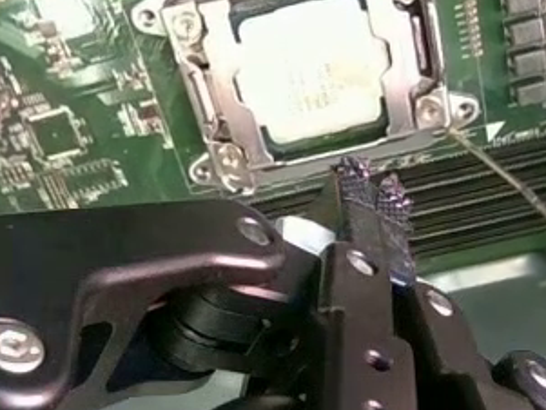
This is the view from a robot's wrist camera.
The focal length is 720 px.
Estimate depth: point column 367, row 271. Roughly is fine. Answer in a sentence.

The estimated depth of point column 367, row 271 from the camera is 12 cm.

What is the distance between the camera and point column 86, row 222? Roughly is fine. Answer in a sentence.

The range from the camera to point column 86, row 222 is 10 cm.

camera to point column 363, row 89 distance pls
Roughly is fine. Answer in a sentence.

The depth at point column 363, row 89 is 24 cm.

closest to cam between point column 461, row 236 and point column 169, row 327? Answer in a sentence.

Between point column 461, row 236 and point column 169, row 327, the one more in the foreground is point column 169, row 327.

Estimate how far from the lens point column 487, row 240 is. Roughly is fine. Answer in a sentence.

From the look of it, point column 487, row 240 is 27 cm from the camera.

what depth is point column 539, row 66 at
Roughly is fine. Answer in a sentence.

Point column 539, row 66 is at a depth of 23 cm.

